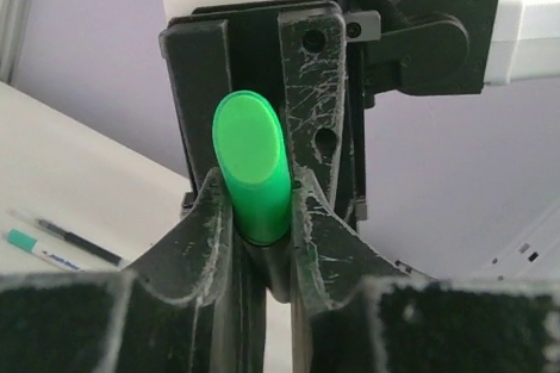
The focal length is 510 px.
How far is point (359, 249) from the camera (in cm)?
8.9
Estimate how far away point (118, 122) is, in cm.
83.8
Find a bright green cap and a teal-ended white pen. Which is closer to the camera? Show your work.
Bright green cap: at (249, 148), depth ≈ 11.4 cm
Teal-ended white pen: at (18, 238), depth ≈ 50.9 cm
Depths: 11.4 < 50.9
Closer: bright green cap
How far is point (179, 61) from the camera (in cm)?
16.7
